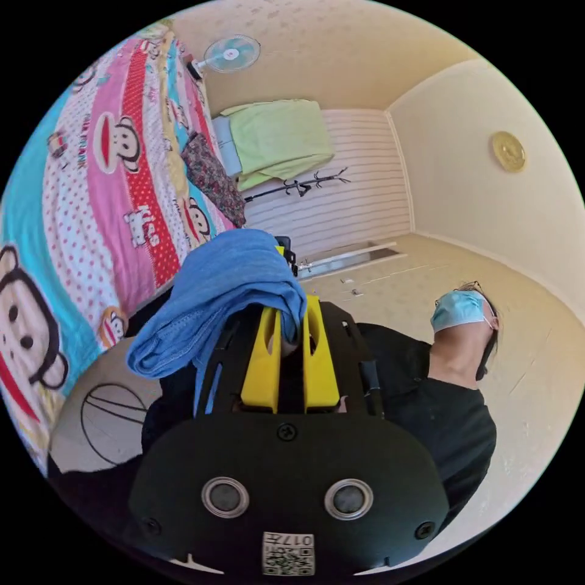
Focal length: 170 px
The distance from the camera to the point at (417, 261) comes out to 139.6 cm.
The point at (167, 191) appears at a camera distance of 33.9 cm.
Between the point at (151, 294) and the point at (167, 191), the distance is 30.0 cm.
The point at (250, 367) and the point at (417, 261) are 182.8 cm apart.
The point at (323, 209) lies at a distance from the point at (241, 421) of about 228.6 cm.
